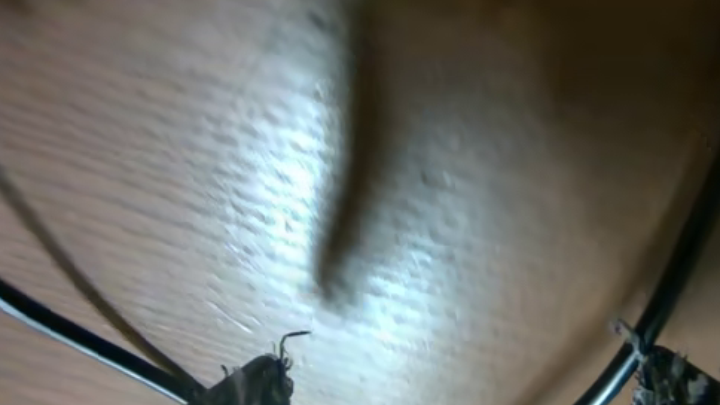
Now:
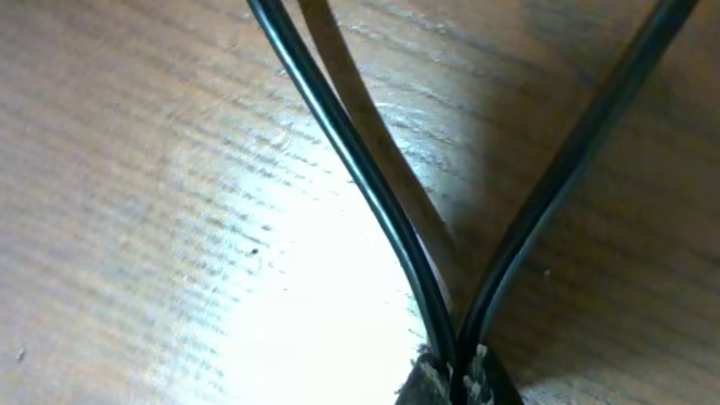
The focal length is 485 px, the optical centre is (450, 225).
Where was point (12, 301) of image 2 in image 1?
out of view
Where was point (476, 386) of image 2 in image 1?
on the gripper
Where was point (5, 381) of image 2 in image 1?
out of view
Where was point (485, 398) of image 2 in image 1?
on the gripper
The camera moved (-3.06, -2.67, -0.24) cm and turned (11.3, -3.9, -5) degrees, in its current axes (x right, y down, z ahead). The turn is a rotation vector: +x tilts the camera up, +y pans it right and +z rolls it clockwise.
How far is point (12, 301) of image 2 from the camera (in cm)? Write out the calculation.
Match in image 1: out of view, so can't triangulate
Depth ≈ 11.2 cm
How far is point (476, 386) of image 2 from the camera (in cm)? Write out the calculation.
Match in image 1: it moves with the camera, so can't triangulate
Depth ≈ 7.9 cm
